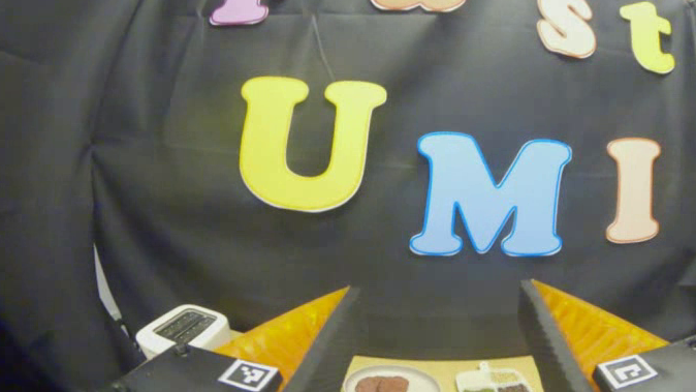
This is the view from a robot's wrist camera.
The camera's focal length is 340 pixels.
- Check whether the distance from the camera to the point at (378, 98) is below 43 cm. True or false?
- false
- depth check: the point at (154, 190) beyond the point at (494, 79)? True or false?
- true
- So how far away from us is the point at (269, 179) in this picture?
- roughly 77.6 cm
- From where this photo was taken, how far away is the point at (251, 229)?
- roughly 78.9 cm
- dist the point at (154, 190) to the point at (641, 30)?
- roughly 155.4 cm
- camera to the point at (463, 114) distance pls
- roughly 71.4 cm
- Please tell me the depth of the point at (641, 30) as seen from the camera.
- roughly 57.6 cm
